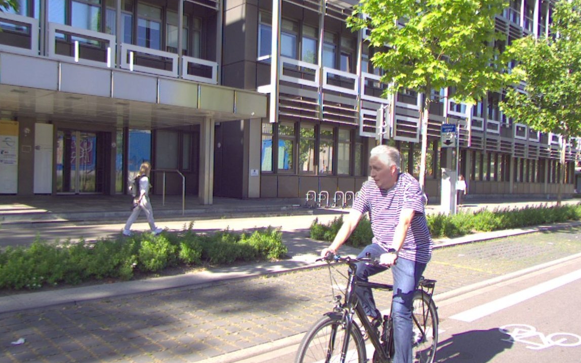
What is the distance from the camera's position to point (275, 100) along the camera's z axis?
18.0m

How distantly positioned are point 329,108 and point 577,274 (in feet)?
45.0

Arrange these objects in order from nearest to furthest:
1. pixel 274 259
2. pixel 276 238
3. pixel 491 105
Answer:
pixel 274 259, pixel 276 238, pixel 491 105

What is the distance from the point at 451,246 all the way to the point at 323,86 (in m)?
11.3

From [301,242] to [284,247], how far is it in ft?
4.32

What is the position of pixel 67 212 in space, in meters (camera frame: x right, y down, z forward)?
(-5.29, 0.71, 11.32)

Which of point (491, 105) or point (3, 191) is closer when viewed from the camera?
point (3, 191)

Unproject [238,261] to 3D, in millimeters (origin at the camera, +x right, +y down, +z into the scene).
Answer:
(-882, 1290, 8329)

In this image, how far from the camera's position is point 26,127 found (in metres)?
15.5

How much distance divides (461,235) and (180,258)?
8498mm

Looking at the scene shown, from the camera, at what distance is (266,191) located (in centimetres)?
1935

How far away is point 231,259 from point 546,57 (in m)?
17.5

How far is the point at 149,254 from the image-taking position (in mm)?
7006

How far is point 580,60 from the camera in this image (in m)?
20.4

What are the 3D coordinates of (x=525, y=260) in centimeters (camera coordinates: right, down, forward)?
(464, 153, 1072)

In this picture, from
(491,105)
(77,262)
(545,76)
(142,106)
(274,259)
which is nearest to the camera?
(77,262)

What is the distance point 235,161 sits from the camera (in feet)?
61.9

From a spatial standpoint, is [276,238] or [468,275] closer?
[468,275]

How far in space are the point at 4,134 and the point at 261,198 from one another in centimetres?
914

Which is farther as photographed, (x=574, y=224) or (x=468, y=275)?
(x=574, y=224)

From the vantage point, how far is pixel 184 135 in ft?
67.7

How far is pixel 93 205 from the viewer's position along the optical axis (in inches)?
492

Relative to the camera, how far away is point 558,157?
163ft
